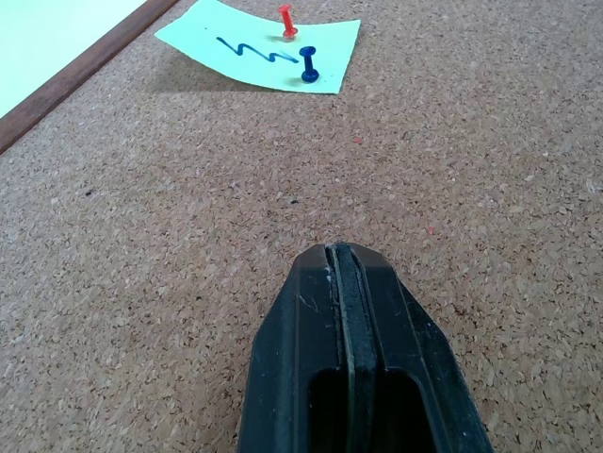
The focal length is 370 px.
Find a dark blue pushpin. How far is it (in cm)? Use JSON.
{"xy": [308, 64], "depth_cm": 15.3}
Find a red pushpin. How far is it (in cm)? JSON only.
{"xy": [285, 15], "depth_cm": 17.0}
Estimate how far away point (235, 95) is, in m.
0.160
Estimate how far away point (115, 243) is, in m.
0.123
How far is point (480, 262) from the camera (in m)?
0.102
